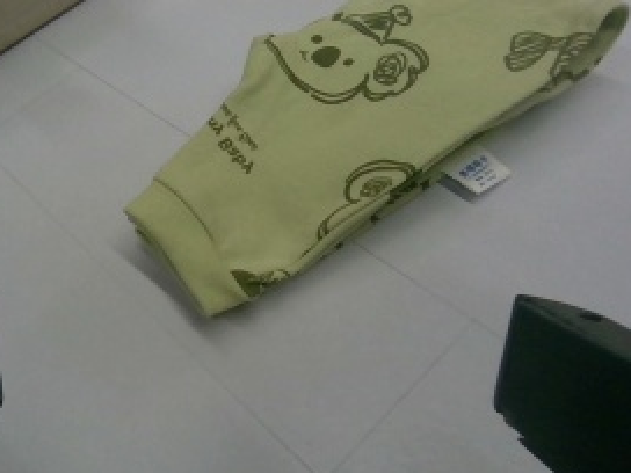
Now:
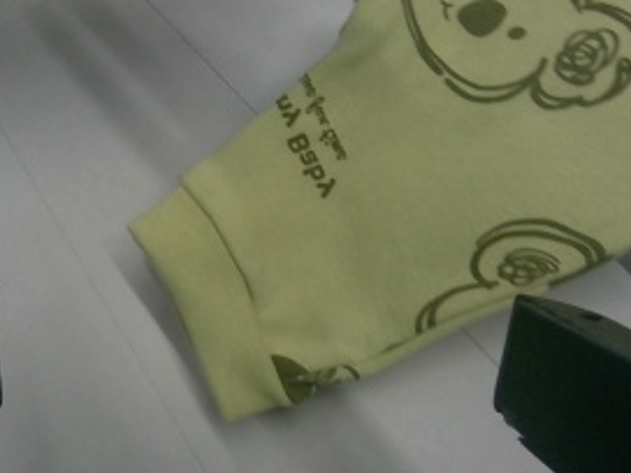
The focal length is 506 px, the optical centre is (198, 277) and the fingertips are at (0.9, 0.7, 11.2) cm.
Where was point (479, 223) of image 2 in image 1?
[345, 170]
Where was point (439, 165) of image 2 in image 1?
[315, 142]
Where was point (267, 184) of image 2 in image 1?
[210, 170]
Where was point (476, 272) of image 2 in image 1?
[348, 197]
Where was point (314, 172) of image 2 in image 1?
[238, 159]
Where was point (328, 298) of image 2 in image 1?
[261, 232]
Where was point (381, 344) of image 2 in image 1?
[299, 253]
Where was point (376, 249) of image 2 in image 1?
[286, 197]
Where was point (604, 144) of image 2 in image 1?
[408, 113]
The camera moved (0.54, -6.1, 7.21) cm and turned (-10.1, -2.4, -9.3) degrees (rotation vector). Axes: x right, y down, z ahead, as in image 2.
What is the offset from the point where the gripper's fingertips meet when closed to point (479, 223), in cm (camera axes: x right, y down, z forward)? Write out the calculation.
Same point in image 1: (345, 170)
Lens distortion: small
Corrected for the turn = (345, 170) rotated by (10.1, 2.4, 9.3) degrees = (400, 100)
Disparity in y = 100 - 223 = -123 px
Pixels from centre = 100 - 277 = -177 px
Depth = (focal length * move down - pixels from centre * move ahead) / disparity = (506 * (-6.1) - (-177) * 7.21) / (-123) = (-3086.6 - (-1276.17)) / (-123) = -1810.43 / (-123) = 14.7 cm
Right of the camera = (x - centre x) * depth / focal length = (479 - 198) * 14.7 / 506 = 8.2 cm
Down from the camera = (y - centre y) * depth / focal length = (223 - 277) * 14.7 / 506 = -1.6 cm
From the fingertips = (right, down, depth) - fingertips = (8.2, -1.6, 14.7) - (0.9, 0.7, 11.2) = (7.3, -2.3, 3.5) cm
If I closed now, would that point be between the fingertips? no
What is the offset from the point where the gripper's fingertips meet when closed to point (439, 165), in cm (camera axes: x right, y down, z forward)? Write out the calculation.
Same point in image 1: (315, 142)
Lens distortion: small
Corrected for the turn = (315, 142) rotated by (10.1, 2.4, 9.3) degrees = (375, 64)
Disparity in y = 64 - 165 = -101 px
Pixels from centre = 64 - 277 = -213 px
Depth = (focal length * move down - pixels from centre * move ahead) / disparity = (506 * (-6.1) - (-213) * 7.21) / (-101) = (-3086.6 - (-1535.73)) / (-101) = -1550.87 / (-101) = 15.4 cm
Right of the camera = (x - centre x) * depth / focal length = (439 - 198) * 15.4 / 506 = 7.3 cm
Down from the camera = (y - centre y) * depth / focal length = (165 - 277) * 15.4 / 506 = -3.4 cm
From the fingertips = (right, down, depth) - fingertips = (7.3, -3.4, 15.4) - (0.9, 0.7, 11.2) = (6.4, -4.1, 4.2) cm
If I closed now, would that point be between the fingertips? no
